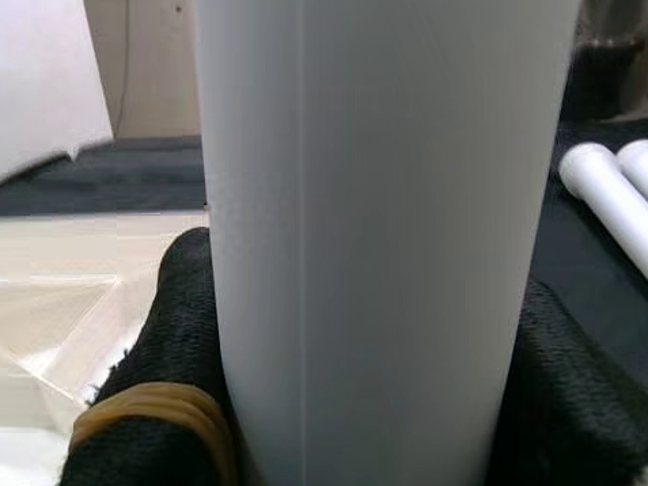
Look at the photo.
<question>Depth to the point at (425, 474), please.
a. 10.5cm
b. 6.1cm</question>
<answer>b</answer>
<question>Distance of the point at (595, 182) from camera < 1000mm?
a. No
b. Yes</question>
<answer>b</answer>
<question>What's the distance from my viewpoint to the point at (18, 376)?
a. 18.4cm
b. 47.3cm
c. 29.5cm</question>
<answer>c</answer>
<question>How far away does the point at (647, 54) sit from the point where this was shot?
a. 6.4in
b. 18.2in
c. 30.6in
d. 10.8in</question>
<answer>c</answer>
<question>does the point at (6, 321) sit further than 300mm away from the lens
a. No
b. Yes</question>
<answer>b</answer>
